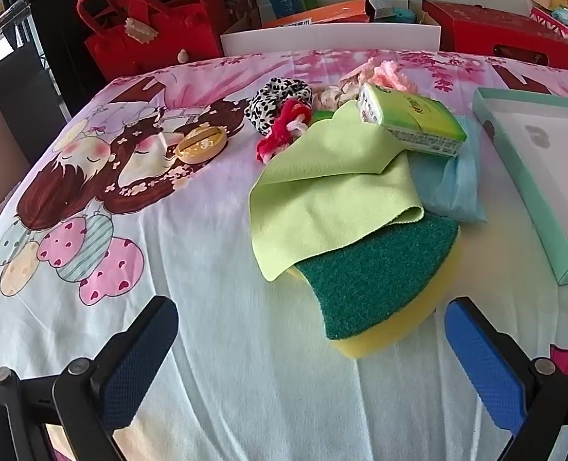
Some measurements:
Looking at this photo, would you say the tissue pack @ (414, 117) is nearer to the camera than the sponge @ (378, 282)? (Y/N) Answer: N.
Checking: how far is the green cloth @ (332, 189) from my camera right now? A rough figure will do. Answer: 177 millimetres.
How much is the distance from the green cloth @ (332, 189) to the sponge @ (378, 282)? A rough figure will do. Answer: 67 millimetres.
What is the depth value of the surface at (535, 44)? A rough figure will do. Answer: 414 millimetres.
Estimate how far the surface at (255, 156) lies from the tissue pack @ (414, 117) in the physical scene. A rough figure will do. Answer: 151 millimetres.
what depth is the surface at (513, 275) at
A rough figure will do. Answer: 166 millimetres.
